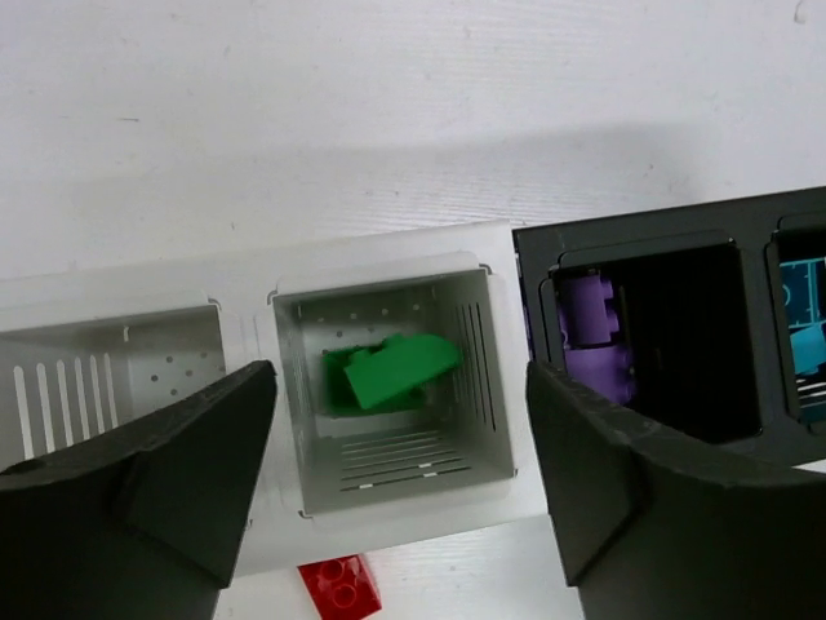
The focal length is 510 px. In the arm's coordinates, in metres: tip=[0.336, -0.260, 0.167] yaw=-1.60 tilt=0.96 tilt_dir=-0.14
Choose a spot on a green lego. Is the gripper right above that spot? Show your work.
Green lego: pixel (385, 373)
Going straight down, the gripper lands at: (377, 364)
Offset right in the picture: about 0.003 m
Offset up in the picture: about -0.004 m
Picture right, in the arm's axes = (cos(yaw), sin(yaw)) = (cos(-1.60), sin(-1.60)) = (-0.029, -1.000)
Picture up, in the arm's axes = (-sin(yaw), cos(yaw)) = (1.000, -0.029)
Move = offset right * picture right + offset up * picture up = 0.003 * (-0.029, -1.000) + (-0.004) * (1.000, -0.029) = (-0.004, -0.003) m
New position = tip + move = (0.336, -0.260) + (-0.004, -0.003) = (0.332, -0.263) m
Distance to move = sqrt((-0.004)^2 + (-0.003)^2) = 0.005 m
Lined up (within 0.02 m)? 0.005 < 0.02, so yes
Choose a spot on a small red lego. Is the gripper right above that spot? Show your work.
Small red lego: pixel (340, 584)
Going straight down, the gripper lands at: (377, 364)
Offset right in the picture: about -0.016 m
Offset up in the picture: about -0.122 m
Picture right, in the arm's axes = (cos(yaw), sin(yaw)) = (cos(-1.60), sin(-1.60)) = (-0.029, -1.000)
Picture up, in the arm's axes = (-sin(yaw), cos(yaw)) = (1.000, -0.029)
Move = offset right * picture right + offset up * picture up = -0.016 * (-0.029, -1.000) + (-0.122) * (1.000, -0.029) = (-0.122, 0.020) m
New position = tip + move = (0.336, -0.260) + (-0.122, 0.020) = (0.214, -0.240) m
Distance to move = sqrt((-0.122)^2 + 0.020^2) = 0.124 m
Lined up (within 0.02 m)? 0.124 >= 0.02, so no
